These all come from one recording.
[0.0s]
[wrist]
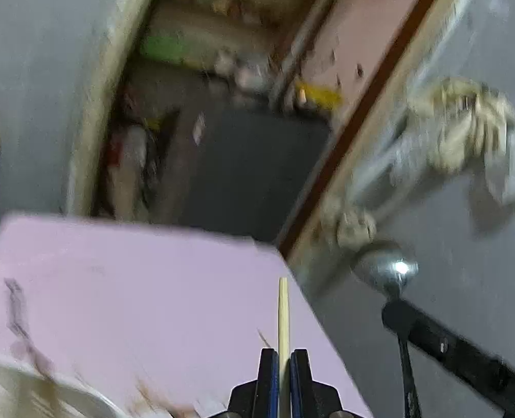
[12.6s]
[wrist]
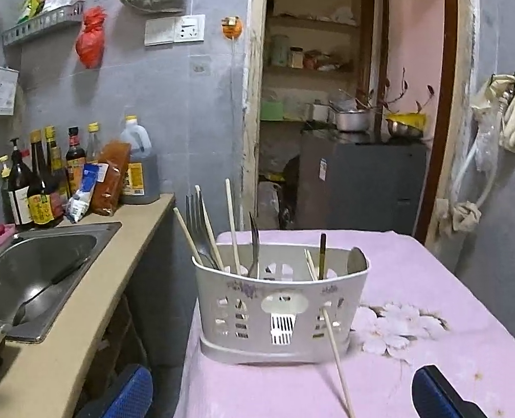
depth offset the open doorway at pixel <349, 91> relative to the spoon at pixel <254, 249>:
1.791 m
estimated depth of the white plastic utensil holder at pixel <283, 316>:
0.305 m
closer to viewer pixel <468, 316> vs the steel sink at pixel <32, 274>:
pixel <468, 316>
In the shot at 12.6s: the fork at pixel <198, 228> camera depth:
0.329 m
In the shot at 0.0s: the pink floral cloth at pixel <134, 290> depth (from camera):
0.341 m
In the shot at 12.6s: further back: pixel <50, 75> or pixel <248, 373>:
pixel <50, 75>
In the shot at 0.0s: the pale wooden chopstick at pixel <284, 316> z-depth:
0.132 m
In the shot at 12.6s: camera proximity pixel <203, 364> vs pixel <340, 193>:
pixel <203, 364>
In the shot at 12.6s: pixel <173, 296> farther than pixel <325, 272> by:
0.711 m
